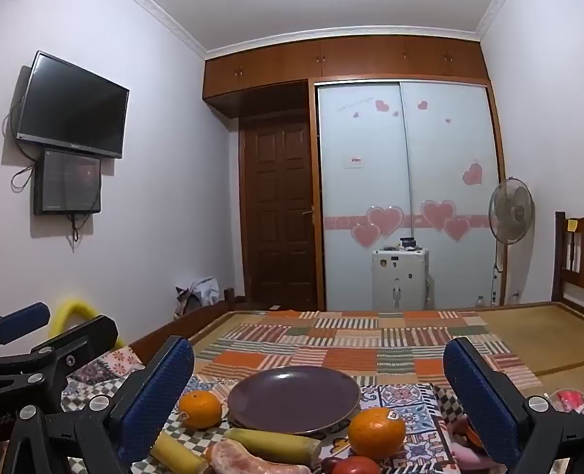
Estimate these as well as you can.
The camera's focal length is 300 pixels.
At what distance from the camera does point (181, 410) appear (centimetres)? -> 33 centimetres
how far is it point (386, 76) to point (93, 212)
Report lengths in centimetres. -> 226 centimetres
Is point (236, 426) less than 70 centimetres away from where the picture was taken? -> yep
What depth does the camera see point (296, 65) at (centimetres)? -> 227 centimetres
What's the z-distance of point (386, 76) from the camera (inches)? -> 82 inches
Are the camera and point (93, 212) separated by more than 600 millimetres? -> yep
